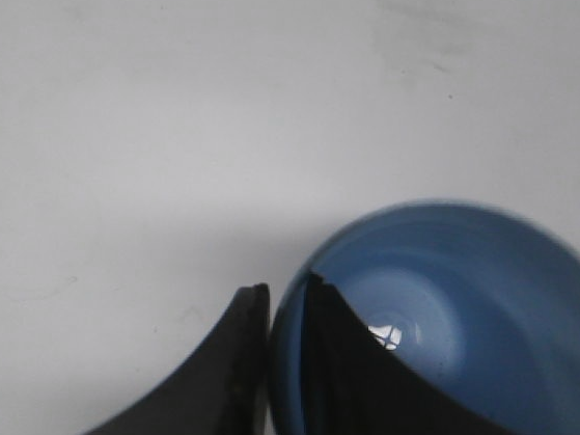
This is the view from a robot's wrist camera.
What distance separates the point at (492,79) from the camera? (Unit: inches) about 7.8 in
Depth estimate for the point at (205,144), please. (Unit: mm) about 191 mm
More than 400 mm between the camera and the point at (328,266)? nope
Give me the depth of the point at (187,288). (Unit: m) about 0.186 m
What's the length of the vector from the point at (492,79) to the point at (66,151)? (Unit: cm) about 16.4 cm
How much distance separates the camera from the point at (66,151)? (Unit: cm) about 18.9 cm
